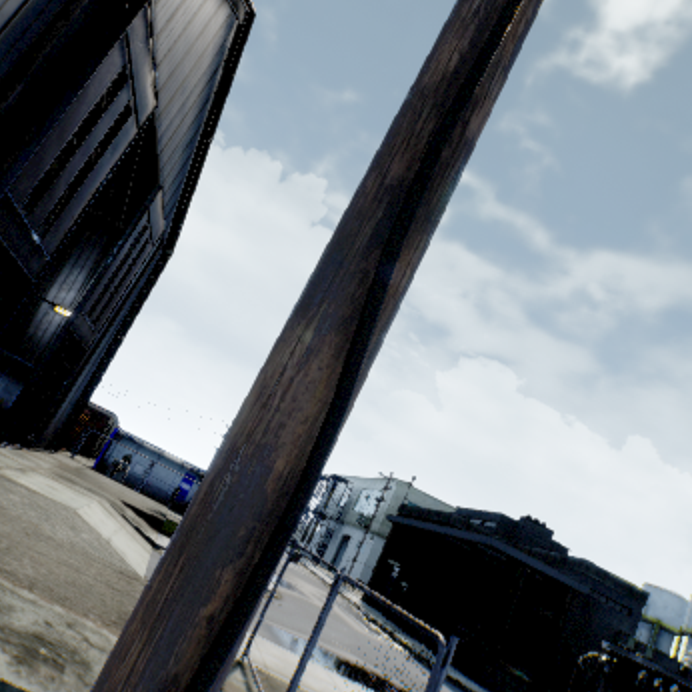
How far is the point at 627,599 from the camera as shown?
32.6m

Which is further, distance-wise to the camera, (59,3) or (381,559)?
(381,559)

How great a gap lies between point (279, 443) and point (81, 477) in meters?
26.4

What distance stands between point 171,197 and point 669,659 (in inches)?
1273

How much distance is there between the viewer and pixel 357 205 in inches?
56.5

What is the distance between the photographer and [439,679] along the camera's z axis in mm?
5270

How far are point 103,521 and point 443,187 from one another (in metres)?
18.3

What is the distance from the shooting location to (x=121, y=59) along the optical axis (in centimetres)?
1414

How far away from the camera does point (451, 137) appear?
1.44 m

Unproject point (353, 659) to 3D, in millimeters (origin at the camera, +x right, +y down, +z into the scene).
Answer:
(205, 9275, 19764)

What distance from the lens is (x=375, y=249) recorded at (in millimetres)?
1369

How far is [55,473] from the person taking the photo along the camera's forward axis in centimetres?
2173

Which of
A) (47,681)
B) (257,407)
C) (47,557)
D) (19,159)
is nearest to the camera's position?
(257,407)

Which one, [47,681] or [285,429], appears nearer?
[285,429]

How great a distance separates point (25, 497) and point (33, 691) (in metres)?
9.81

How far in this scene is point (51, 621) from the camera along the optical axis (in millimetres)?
6864

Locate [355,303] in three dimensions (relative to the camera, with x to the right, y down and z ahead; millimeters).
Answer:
(19, -94, 1336)

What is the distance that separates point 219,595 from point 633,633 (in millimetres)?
36878

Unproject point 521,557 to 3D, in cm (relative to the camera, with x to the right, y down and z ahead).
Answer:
(820, 976, 3073)

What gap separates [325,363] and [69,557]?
1046 cm

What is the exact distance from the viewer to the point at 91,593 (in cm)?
879

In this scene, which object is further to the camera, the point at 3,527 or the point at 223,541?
the point at 3,527

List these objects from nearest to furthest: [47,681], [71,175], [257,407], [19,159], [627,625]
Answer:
[257,407], [47,681], [19,159], [71,175], [627,625]
